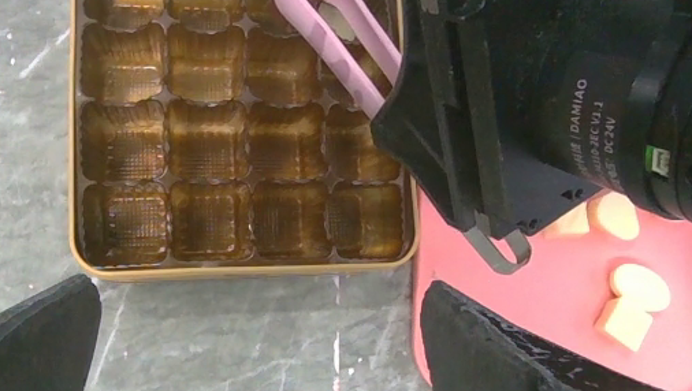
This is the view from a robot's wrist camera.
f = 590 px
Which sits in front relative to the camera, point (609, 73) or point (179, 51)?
Closer: point (609, 73)

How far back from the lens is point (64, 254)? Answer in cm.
Around 32.1 cm.

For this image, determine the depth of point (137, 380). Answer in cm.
Approximately 32.0 cm.

